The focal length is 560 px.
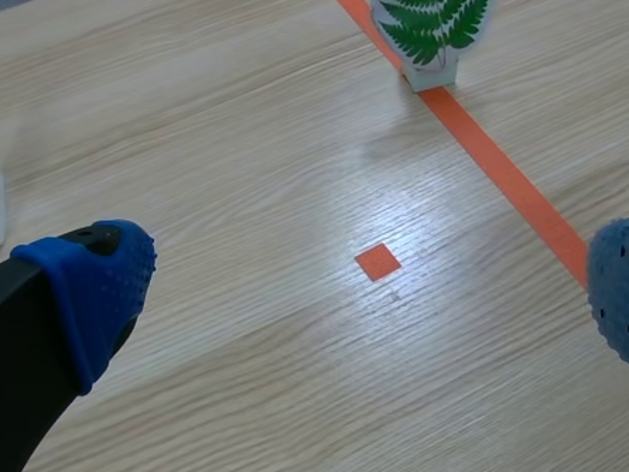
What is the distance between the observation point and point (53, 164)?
0.38 meters

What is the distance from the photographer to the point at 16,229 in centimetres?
35.9

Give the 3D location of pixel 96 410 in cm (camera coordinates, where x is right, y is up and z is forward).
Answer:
(-11.3, -9.1, 29.3)

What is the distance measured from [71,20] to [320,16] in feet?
0.69

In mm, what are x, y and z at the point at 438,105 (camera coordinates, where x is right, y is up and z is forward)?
(84, 89, 372)

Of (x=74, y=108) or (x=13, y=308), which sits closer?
(x=13, y=308)

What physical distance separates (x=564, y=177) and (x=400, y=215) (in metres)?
0.10

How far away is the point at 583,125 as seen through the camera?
0.35m

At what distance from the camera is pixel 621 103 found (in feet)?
1.16

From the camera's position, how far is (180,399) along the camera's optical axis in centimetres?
29.1

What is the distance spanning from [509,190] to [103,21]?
35.2 cm

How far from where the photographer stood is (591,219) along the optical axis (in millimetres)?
315

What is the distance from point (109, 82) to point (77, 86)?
0.03 m

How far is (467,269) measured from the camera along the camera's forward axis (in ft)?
1.01

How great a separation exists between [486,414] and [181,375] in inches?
6.18

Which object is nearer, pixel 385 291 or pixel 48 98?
pixel 385 291

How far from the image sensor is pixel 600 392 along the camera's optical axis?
0.27m

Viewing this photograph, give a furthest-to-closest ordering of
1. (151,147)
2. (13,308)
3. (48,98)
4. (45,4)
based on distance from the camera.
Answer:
(45,4) → (48,98) → (151,147) → (13,308)

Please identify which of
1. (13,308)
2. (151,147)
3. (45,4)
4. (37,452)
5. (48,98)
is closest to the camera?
(13,308)

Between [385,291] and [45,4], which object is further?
[45,4]

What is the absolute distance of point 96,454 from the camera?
0.924ft

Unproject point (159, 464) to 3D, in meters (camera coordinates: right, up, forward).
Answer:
(-0.076, -0.112, 0.276)

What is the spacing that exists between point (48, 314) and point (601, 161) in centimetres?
33.5
